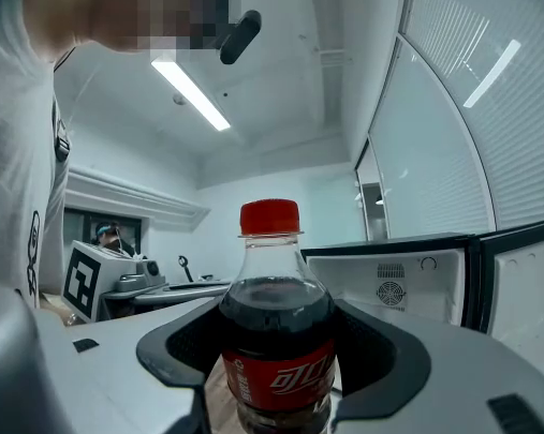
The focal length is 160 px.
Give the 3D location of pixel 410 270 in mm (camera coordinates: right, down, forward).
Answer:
(418, 163, 385)

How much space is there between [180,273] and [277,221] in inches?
122.87

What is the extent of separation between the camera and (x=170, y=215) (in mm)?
2544

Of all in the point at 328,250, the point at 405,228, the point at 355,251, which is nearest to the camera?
the point at 355,251

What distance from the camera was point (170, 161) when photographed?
2.45m

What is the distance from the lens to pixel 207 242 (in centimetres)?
277.4

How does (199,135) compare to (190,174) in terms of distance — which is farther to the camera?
(190,174)

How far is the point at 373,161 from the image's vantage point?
1.42 m

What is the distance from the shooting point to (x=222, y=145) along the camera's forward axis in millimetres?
2815

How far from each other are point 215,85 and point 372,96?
1.82 metres

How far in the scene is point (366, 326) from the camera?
2.44 inches

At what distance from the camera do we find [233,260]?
257.0cm

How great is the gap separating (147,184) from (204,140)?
4.016ft

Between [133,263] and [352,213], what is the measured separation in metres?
2.32

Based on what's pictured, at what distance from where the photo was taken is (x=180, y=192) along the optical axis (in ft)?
8.77

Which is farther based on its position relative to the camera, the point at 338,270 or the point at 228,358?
the point at 338,270

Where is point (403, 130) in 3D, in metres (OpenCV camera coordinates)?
(0.861, -0.577, 0.805)
